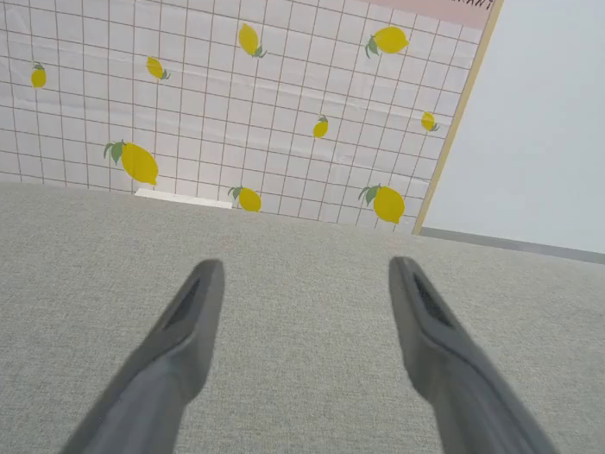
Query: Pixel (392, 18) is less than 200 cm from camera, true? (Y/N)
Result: Y
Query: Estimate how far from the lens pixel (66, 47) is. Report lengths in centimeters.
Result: 81.7 cm
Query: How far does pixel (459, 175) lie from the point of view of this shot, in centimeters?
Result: 116.5 cm
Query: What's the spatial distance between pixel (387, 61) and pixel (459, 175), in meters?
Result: 0.431 m
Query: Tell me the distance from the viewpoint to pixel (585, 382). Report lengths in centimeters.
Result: 31.5 cm
